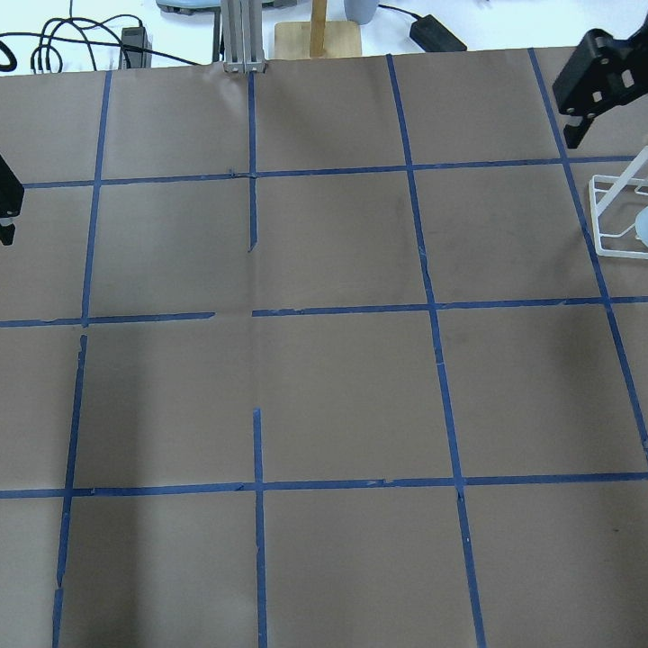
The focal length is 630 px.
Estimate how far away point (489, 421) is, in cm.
80.3
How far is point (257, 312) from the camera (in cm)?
88.3
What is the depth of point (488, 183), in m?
0.950
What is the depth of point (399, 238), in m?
0.920
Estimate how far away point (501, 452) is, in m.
0.783
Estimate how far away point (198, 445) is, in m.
0.806
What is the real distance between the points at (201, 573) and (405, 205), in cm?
59.1
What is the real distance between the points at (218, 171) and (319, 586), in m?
0.615
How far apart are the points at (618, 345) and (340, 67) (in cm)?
61.1
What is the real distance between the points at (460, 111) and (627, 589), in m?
0.713
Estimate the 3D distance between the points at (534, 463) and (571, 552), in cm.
10.6
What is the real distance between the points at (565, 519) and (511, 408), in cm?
14.4
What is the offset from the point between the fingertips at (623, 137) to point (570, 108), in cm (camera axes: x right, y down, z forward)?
-6.8, -0.9, -4.5
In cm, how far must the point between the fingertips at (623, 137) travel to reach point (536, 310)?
37.2
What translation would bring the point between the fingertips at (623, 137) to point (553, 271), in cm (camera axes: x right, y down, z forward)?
11.6, 8.4, 35.3
